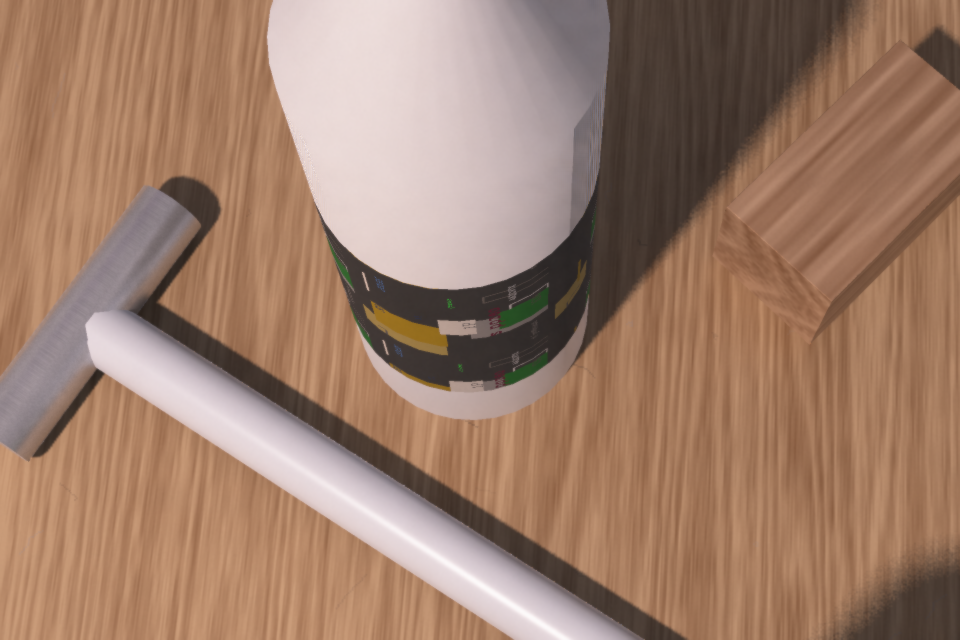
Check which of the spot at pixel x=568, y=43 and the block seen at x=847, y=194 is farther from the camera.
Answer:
The block seen at x=847, y=194
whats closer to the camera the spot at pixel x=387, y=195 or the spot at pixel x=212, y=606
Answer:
The spot at pixel x=387, y=195
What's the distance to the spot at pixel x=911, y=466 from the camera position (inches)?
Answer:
About 25.4 inches
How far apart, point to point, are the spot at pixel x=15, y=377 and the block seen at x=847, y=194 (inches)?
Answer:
About 12.2 inches
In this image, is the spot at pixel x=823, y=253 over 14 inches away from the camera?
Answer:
Yep
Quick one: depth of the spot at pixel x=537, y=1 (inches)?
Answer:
About 16.2 inches
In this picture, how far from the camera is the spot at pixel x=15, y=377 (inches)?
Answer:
About 25.2 inches
